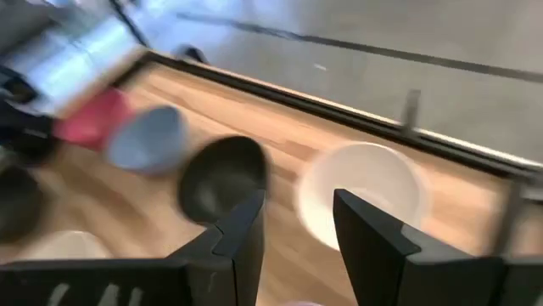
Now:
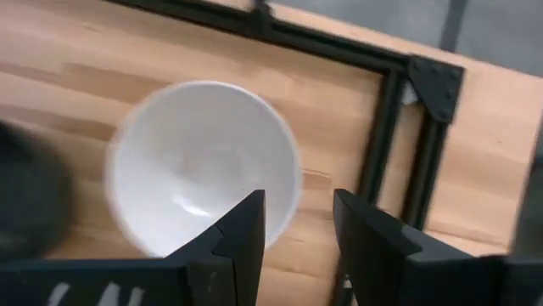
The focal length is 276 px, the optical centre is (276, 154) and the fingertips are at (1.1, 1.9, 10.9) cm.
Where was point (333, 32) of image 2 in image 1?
[460, 144]
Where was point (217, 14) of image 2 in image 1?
[379, 126]
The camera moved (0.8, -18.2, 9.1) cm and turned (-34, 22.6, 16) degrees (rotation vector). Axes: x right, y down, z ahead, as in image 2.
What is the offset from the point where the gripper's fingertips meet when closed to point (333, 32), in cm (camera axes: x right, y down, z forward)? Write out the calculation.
Same point in image 1: (460, 144)
Lens distortion: small
Corrected for the turn = (460, 144) rotated by (34, -22.6, -16) degrees = (321, -72)
Shift in y = -72 - 32 = -104 px
Pixels from centre = -72 - 154 = -226 px
Depth = (focal length · move down - pixels from centre · move ahead) / shift = (276 · (-18.2) - (-226) · 9.1) / (-104) = (-5023.2 - (-2056.6)) / (-104) = -2966.6 / (-104) = 28.5 cm
Right of the camera = (x - centre x) · depth / focal length = (333 - 276) · 28.5 / 276 = 5.9 cm
Down from the camera = (y - centre y) · depth / focal length = (32 - 154) · 28.5 / 276 = -12.6 cm
From the fingertips = (right, down, depth) - fingertips = (5.9, -12.6, 28.5) - (1.1, 1.9, 10.9) = (4.8, -14.5, 17.6) cm
Between the fingers? no
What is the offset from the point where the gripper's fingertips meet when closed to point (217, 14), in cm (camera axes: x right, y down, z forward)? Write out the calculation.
Same point in image 1: (379, 126)
Lens distortion: small
Corrected for the turn = (379, 126) rotated by (34, -22.6, -16) degrees = (235, -87)
Shift in y = -87 - 14 = -101 px
Pixels from centre = -87 - 154 = -241 px
Depth = (focal length · move down - pixels from centre · move ahead) / shift = (276 · (-18.2) - (-241) · 9.1) / (-101) = (-5023.2 - (-2193.1)) / (-101) = -2830.1 / (-101) = 28.0 cm
Right of the camera = (x - centre x) · depth / focal length = (217 - 276) · 28.0 / 276 = -6.0 cm
Down from the camera = (y - centre y) · depth / focal length = (14 - 154) · 28.0 / 276 = -14.2 cm
From the fingertips = (right, down, depth) - fingertips = (-6.0, -14.2, 28.0) - (1.1, 1.9, 10.9) = (-7.1, -16.1, 17.1) cm
Between the fingers? no
